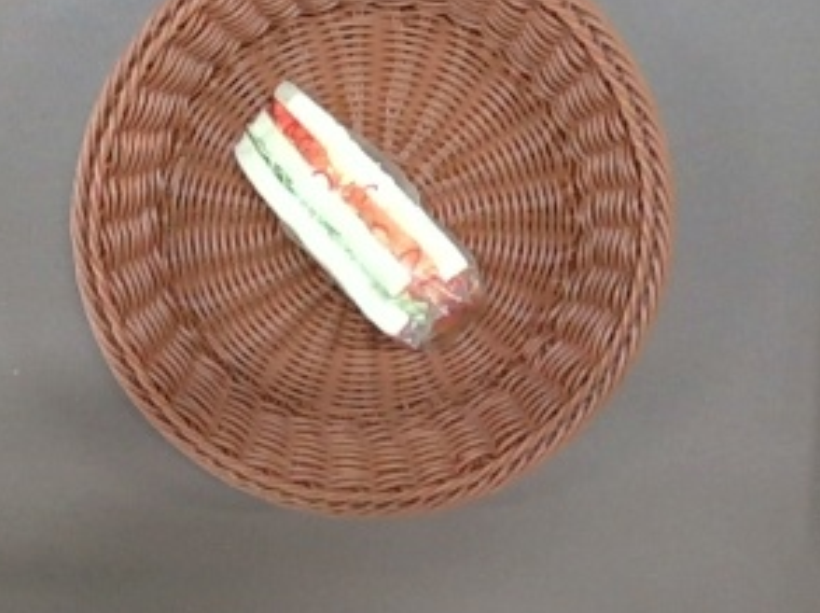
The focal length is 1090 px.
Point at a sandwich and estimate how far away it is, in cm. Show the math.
Pixel: (356, 216)
Edges: (310, 253), (395, 176)
Size in pixels = √((395 − 310)² + (253 − 176)²) = 115 px
Physical size ≈ 5.1 cm
Depth = focal length × physical size ÷ size in pixels = 1090 × 5.1 ÷ 115 = 48.3 cm
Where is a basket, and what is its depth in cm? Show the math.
Pixel: (174, 345)
Edges: (71, 214), (673, 214)
Size in pixels = 673 − 71 = 602 px
Physical size ≈ 29.3 cm
Depth = focal length × physical size ÷ size in pixels = 1090 × 29.3 ÷ 602 = 53.1 cm
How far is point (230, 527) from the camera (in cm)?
62.5
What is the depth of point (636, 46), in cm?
56.2
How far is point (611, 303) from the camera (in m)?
0.55
